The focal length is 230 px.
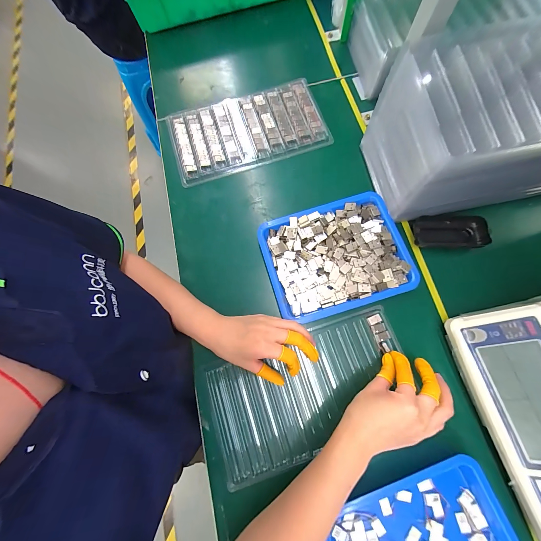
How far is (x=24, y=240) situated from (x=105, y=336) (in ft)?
0.34

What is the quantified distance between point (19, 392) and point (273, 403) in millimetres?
284

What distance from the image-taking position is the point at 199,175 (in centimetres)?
44.7

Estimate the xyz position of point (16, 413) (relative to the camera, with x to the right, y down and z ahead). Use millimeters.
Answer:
(-149, 84, 138)

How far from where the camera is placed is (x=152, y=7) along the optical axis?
0.55m

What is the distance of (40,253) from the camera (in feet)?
0.68

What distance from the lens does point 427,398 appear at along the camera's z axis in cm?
27.3

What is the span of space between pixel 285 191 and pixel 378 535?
51.6 cm

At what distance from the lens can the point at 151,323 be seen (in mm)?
280

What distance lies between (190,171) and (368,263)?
0.36m

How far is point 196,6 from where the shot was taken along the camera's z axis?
0.54 meters

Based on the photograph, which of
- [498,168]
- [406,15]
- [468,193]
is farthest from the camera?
[406,15]

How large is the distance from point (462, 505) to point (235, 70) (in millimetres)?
987

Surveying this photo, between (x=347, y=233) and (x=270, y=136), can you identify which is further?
(x=270, y=136)

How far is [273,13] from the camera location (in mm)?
568

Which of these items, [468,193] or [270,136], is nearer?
[468,193]

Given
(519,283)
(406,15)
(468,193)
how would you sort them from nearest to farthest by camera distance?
(468,193)
(519,283)
(406,15)

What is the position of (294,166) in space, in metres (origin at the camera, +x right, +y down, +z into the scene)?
(0.045, -0.197, 0.444)

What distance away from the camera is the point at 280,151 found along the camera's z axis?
451mm

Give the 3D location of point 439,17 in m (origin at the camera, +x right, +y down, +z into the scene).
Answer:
(0.219, -0.329, 0.305)

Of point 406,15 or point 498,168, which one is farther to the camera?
point 406,15

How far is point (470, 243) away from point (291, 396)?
0.37m

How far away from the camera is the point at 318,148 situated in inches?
17.78
